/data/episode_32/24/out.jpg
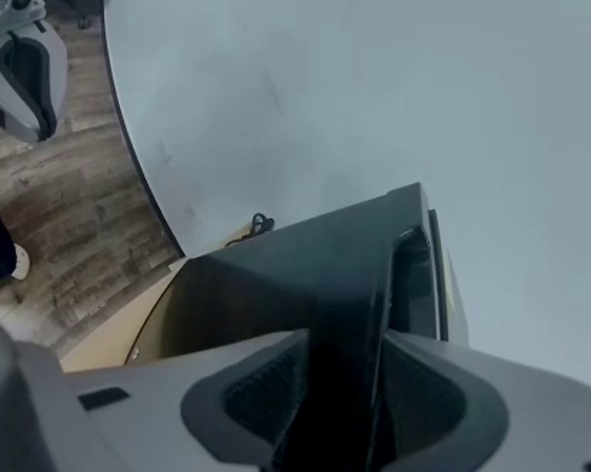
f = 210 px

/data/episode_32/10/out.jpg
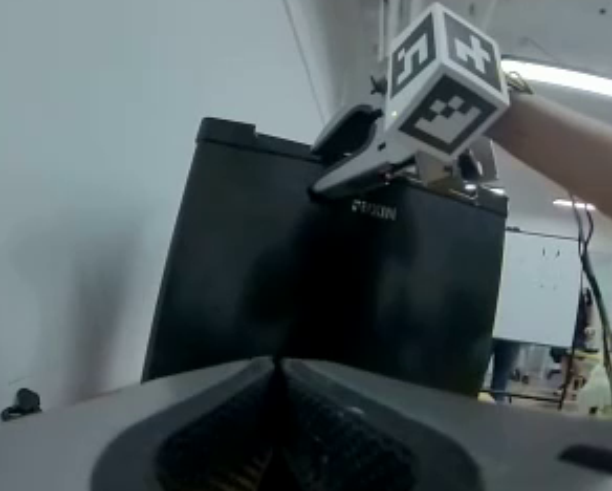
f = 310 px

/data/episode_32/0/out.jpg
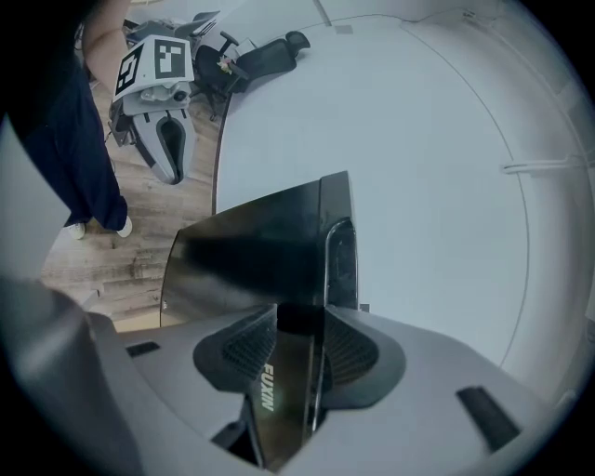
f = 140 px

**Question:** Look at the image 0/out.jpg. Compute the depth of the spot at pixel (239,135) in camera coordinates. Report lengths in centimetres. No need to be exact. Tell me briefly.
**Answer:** Roughly 105 cm from the viewpoint.

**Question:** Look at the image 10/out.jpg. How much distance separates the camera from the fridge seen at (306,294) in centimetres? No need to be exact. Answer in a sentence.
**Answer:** I'd estimate 35 cm.

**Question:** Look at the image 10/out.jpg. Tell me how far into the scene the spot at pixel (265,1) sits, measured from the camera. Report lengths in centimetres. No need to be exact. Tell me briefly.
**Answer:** About 96 cm from the camera.

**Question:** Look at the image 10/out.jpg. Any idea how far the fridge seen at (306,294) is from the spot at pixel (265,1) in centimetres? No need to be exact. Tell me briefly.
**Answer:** Looks like 114 cm.

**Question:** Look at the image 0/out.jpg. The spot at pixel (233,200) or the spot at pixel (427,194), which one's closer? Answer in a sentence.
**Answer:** The nearer one is the spot at pixel (427,194).

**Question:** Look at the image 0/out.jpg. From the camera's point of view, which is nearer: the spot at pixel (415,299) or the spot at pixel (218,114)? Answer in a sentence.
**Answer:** The spot at pixel (415,299) is in front.

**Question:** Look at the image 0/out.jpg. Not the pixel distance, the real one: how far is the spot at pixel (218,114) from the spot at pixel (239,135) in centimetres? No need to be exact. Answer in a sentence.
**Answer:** It's about 63 cm.

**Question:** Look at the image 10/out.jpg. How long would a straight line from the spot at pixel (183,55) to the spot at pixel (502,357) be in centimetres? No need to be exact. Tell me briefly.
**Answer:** Best guess: 459 cm.

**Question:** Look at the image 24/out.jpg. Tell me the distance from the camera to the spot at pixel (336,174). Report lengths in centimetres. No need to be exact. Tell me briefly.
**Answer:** 49 cm.

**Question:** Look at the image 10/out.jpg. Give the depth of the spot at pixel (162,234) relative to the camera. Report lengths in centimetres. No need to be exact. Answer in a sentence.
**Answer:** The spot at pixel (162,234) sits about 71 cm away.

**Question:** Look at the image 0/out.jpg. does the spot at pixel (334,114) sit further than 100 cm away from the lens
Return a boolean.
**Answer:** false

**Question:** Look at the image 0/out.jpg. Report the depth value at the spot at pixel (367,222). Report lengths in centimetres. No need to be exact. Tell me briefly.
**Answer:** Approximately 61 cm.

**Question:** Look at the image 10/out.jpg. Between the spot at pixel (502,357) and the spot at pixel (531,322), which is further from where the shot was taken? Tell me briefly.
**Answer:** The spot at pixel (502,357), I'd say.

